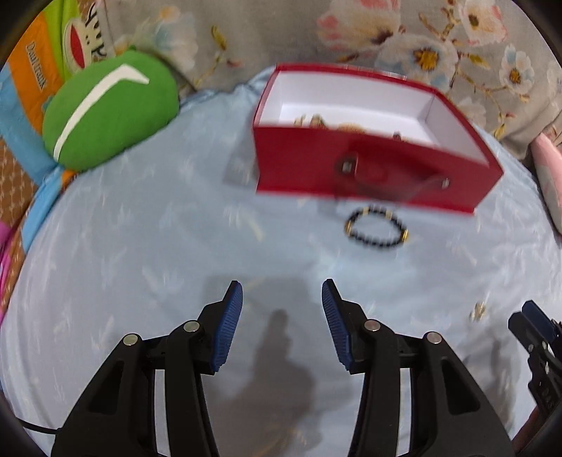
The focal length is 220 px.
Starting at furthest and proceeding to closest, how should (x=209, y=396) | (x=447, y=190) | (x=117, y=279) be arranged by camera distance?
(x=447, y=190)
(x=117, y=279)
(x=209, y=396)

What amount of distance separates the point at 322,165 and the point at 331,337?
163mm

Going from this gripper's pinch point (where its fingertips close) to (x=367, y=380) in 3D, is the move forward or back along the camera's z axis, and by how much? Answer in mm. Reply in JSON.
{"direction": "back", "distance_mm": 79}

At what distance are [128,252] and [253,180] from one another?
0.584ft

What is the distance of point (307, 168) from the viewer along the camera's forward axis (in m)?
0.220

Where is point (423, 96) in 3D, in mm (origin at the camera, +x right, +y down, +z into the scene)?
(285, -263, 303)

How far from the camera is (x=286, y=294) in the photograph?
0.177m

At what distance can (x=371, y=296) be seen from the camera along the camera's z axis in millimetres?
172

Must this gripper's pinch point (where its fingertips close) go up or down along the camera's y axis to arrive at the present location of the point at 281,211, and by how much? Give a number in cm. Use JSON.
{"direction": "up", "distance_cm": 5.2}

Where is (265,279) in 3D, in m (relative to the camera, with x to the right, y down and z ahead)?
(-0.014, 0.045, 0.186)

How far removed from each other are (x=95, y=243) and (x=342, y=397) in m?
0.322

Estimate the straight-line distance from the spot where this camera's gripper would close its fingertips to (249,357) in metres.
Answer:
0.070

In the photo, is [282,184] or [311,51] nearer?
[282,184]

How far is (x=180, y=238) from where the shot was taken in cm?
21.3

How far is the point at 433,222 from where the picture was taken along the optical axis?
0.223m

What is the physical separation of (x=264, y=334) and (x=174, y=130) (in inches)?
15.15

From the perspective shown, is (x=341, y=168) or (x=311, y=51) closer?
(x=341, y=168)

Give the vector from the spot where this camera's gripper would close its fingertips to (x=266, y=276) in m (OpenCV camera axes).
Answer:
(-0.013, 0.008, 0.057)

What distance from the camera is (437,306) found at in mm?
160

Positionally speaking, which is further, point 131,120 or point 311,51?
point 311,51

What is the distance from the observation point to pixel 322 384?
12.9 centimetres

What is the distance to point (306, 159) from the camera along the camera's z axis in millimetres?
211

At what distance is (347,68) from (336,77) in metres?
0.028

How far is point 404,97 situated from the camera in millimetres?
320

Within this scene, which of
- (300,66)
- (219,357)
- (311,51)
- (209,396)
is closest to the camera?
(219,357)

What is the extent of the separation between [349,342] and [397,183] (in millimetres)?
204

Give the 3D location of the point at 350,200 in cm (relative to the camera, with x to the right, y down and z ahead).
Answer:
(8.2, -3.3, 24.4)
